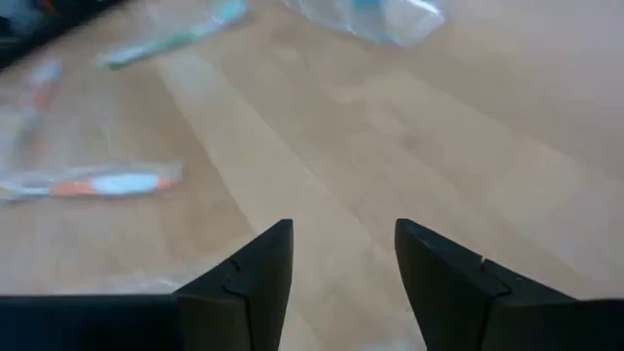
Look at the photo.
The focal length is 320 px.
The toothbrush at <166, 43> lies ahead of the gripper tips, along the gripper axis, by 0.303 meters.
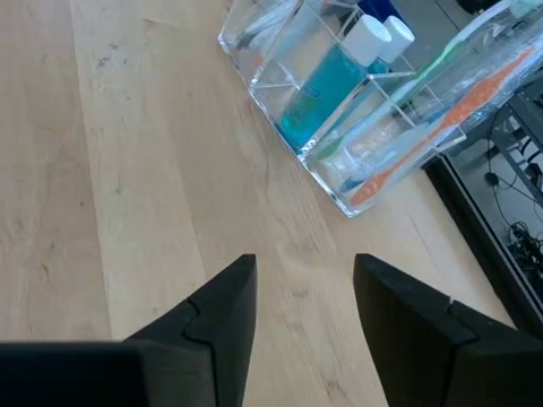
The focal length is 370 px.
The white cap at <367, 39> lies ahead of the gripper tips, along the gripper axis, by 0.137 meters.
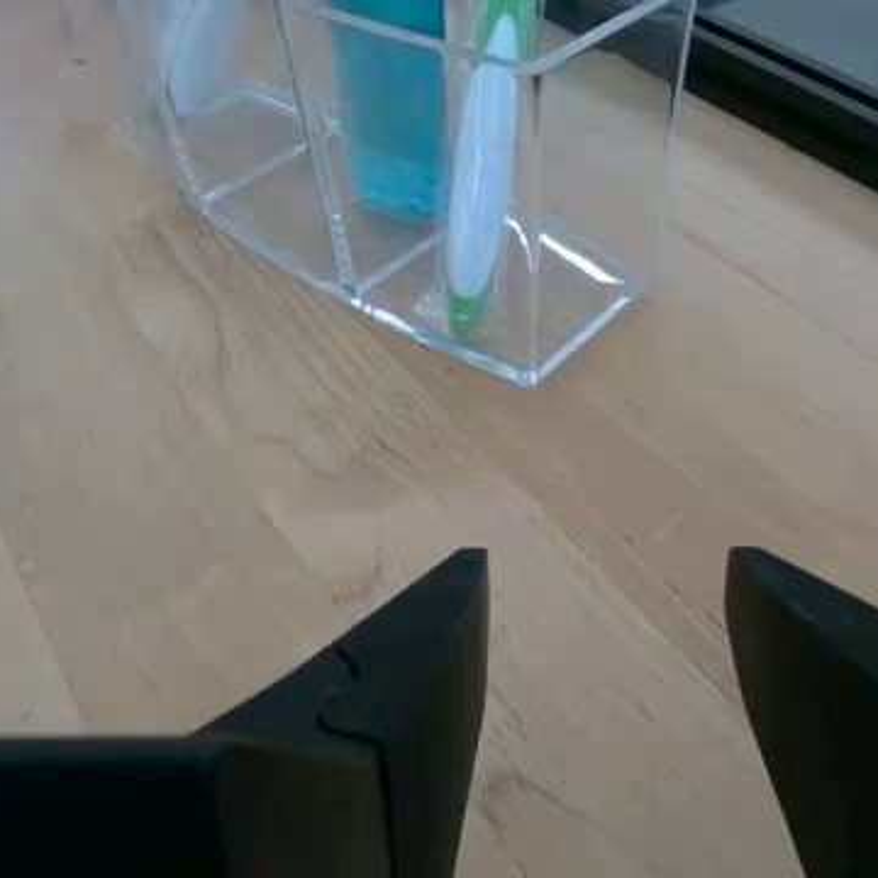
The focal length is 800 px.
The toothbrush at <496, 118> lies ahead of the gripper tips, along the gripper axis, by 0.096 meters.
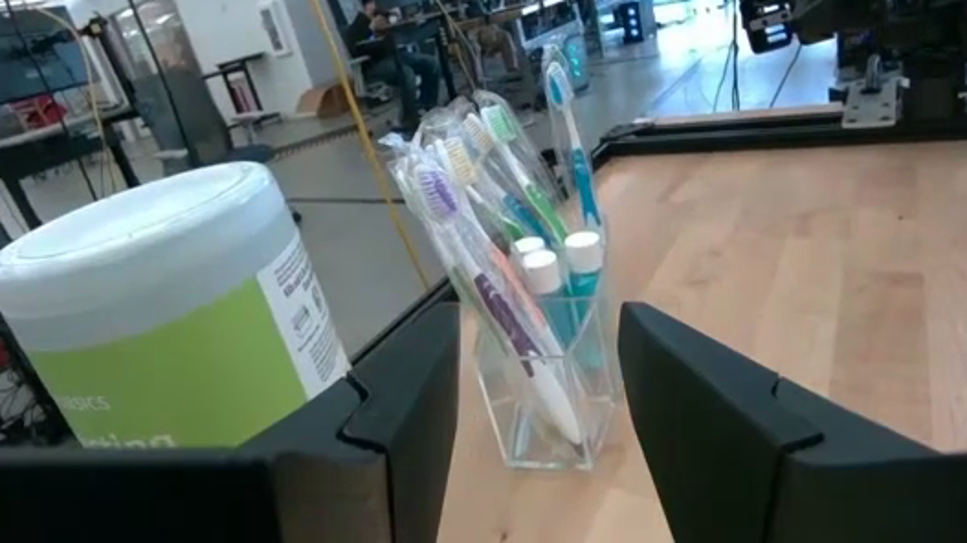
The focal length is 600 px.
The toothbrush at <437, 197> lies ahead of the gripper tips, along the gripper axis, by 0.196 meters.
